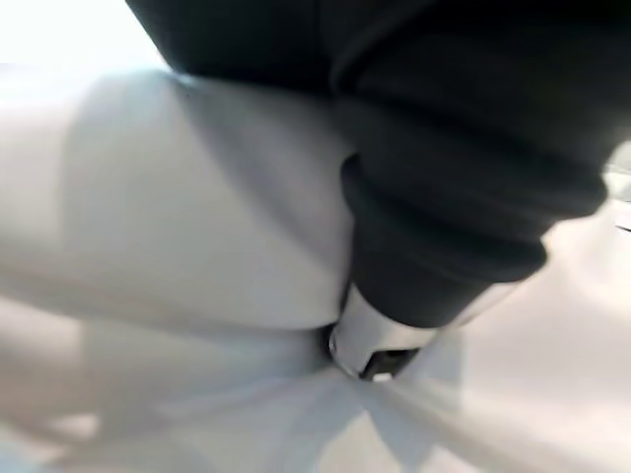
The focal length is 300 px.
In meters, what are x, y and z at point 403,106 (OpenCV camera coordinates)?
(0.020, -0.034, 0.074)

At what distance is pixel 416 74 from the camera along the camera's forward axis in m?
0.082

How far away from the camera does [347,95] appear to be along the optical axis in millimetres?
73

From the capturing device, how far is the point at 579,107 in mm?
75

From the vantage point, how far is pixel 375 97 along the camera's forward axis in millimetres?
70

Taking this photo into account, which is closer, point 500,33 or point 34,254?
point 500,33

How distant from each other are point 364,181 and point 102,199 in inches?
3.96

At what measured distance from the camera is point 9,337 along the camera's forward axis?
111 millimetres

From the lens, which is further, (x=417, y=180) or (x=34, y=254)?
(x=34, y=254)

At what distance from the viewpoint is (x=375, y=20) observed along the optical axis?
2.98 inches

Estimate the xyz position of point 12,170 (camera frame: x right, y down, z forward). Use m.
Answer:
(-0.108, -0.026, 0.102)

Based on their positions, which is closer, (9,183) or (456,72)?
(456,72)

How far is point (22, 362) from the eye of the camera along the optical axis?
113mm

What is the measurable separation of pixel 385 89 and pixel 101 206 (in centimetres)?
11.0

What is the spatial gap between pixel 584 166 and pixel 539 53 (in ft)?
0.132

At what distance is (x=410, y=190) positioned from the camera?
84 mm

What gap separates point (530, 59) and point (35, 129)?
16.1 cm

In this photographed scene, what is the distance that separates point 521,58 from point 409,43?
0.088 feet

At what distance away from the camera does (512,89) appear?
76 millimetres

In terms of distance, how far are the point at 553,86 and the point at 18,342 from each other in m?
0.192

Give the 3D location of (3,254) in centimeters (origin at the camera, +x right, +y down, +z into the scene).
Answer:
(-11.3, 0.3, 10.5)
